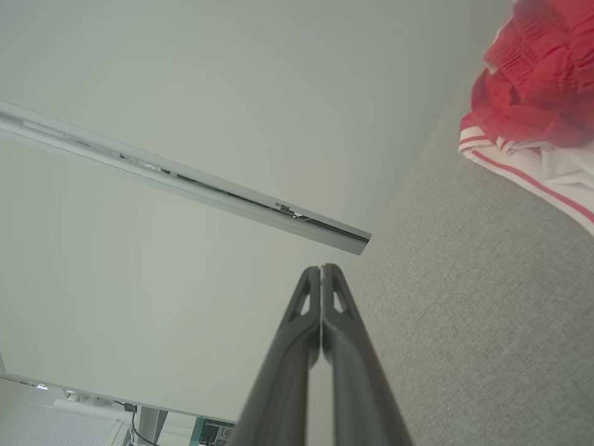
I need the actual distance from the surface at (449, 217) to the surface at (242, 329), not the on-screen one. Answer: Looks like 78.2 cm.
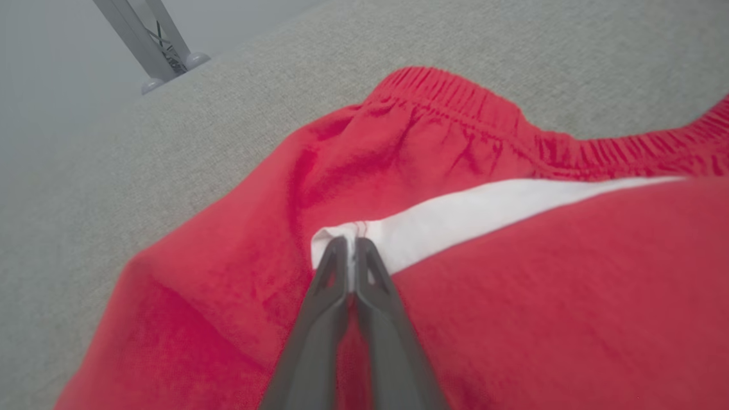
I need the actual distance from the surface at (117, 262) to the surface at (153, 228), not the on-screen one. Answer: Looks like 2.1 cm.
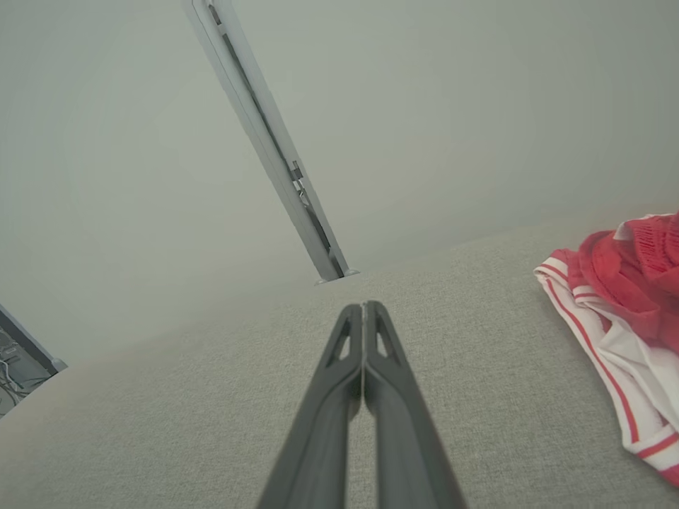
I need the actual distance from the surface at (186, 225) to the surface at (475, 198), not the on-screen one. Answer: Looks like 61.2 cm.
